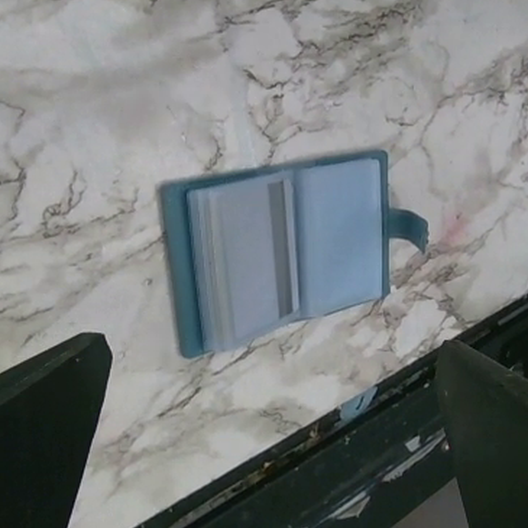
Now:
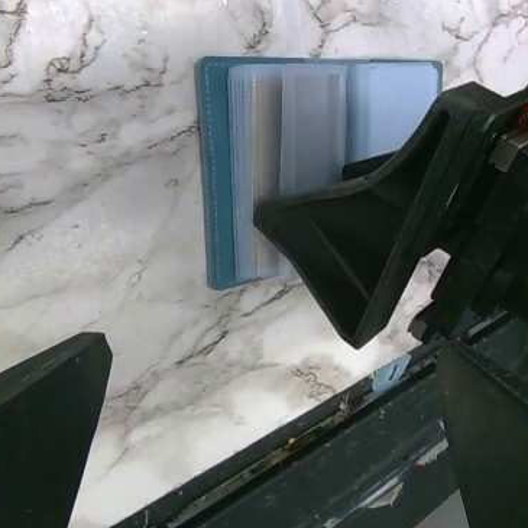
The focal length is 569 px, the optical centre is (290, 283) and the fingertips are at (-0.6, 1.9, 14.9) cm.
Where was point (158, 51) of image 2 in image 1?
[130, 186]
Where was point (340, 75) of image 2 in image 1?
[285, 180]
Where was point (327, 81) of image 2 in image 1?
[274, 187]
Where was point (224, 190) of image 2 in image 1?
[188, 280]
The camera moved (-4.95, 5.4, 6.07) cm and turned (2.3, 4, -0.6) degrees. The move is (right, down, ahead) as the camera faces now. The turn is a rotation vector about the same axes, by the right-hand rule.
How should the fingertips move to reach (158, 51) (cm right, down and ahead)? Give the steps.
Match in image 1: (130, 186)
Lens distortion: small
Corrected for the turn = (130, 186) rotated by (-2.3, -4, 0.6) degrees = (88, 206)
Shift in y = 206 − 51 = 155 px
Pixels from centre = 206 − 283 = -77 px
Depth = (focal length × move down − pixels from centre × move ahead) / shift = (569 × 5.4 − (-77) × 6.07) / 155 = (3072.6 − (-467.39)) / 155 = 3539.99 / 155 = 22.8 cm
Right of the camera = (x − centre x) × depth / focal length = (158 − 290) × 22.8 / 569 = -5.3 cm
Down from the camera = (y − centre y) × depth / focal length = (51 − 283) × 22.8 / 569 = -9.3 cm
From the fingertips = (right, down, depth) − fingertips = (-5.3, -9.3, 22.8) − (-0.6, 1.9, 14.9) = (-4.7, -11.2, 7.9) cm
Would the fingertips close on that exact spot? no
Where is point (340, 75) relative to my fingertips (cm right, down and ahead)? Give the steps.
Match in image 1: (285, 180)
Lens distortion: small
Corrected for the turn = (285, 180) rotated by (-2.3, -4, 0.6) degrees = (246, 203)
Shift in y = 203 − 75 = 128 px
Pixels from centre = 203 − 283 = -80 px
Depth = (focal length × move down − pixels from centre × move ahead) / shift = (569 × 5.4 − (-80) × 6.07) / 128 = (3072.6 − (-485.6)) / 128 = 3558.2 / 128 = 27.8 cm
Right of the camera = (x − centre x) × depth / focal length = (340 − 290) × 27.8 / 569 = 2.4 cm
Down from the camera = (y − centre y) × depth / focal length = (75 − 283) × 27.8 / 569 = -10.2 cm
From the fingertips = (right, down, depth) − fingertips = (2.4, -10.2, 27.8) − (-0.6, 1.9, 14.9) = (3.0, -12.1, 12.9) cm
Would the fingertips close on that exact spot? no
